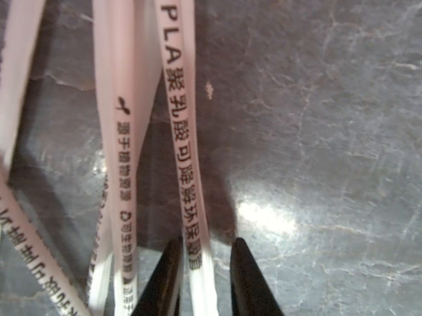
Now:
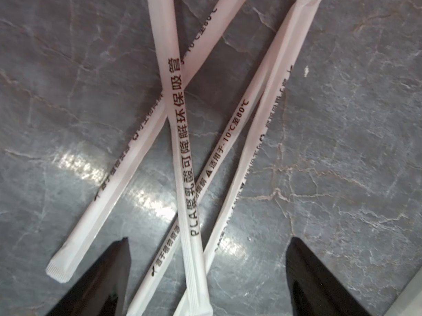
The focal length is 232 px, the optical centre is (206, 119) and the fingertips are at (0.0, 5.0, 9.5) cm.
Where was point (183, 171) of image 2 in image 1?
[40, 284]
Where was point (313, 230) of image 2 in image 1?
[289, 299]
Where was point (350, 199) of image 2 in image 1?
[339, 251]
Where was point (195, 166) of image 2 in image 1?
[75, 260]
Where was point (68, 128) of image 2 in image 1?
out of view
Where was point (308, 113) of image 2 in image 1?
[234, 151]
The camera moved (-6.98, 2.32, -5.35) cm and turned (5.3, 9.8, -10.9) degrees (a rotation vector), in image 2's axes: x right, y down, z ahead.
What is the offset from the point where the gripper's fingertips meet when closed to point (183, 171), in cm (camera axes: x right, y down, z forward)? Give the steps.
In image 1: (40, 284)
Lens distortion: small
Corrected for the turn = (40, 284) rotated by (-5.3, -9.8, 10.9) degrees = (-87, 304)
Disparity in x = -87 - 183 = -270 px
Pixels from centre = -87 - 206 = -293 px
Depth = (focal length × move right - pixels from centre × move ahead) / disparity = (232 × (-6.98) - (-293) × (-5.35)) / (-270) = (-1619.36 - 1567.55) / (-270) = -3186.91 / (-270) = 11.8 cm
Right of the camera ≈ -1.1 cm
Down from the camera ≈ 2.5 cm
Offset = (right, down, depth) - fingertips = (-1.1, 2.5, 11.8) - (0.0, 5.0, 9.5) = (-1.1, -2.5, 2.3) cm
Would the fingertips close on that exact spot? no
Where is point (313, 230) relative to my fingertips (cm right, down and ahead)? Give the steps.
In image 1: (289, 299)
Lens distortion: small
Corrected for the turn = (289, 299) rotated by (-5.3, -9.8, 10.9) degrees = (213, 339)
Disparity in y = 339 - 230 = 109 px
Pixels from centre = 339 - 119 = 220 px
Depth = (focal length × move down - pixels from centre × move ahead) / disparity = (232 × 2.32 - 220 × (-5.35)) / 109 = (538.24 - (-1177)) / 109 = 1715.24 / 109 = 15.7 cm
Right of the camera ≈ 7.4 cm
Down from the camera ≈ 7.1 cm
Offset = (right, down, depth) - fingertips = (7.4, 7.1, 15.7) - (0.0, 5.0, 9.5) = (7.4, 2.1, 6.2) cm
Would the fingertips close on that exact spot? no
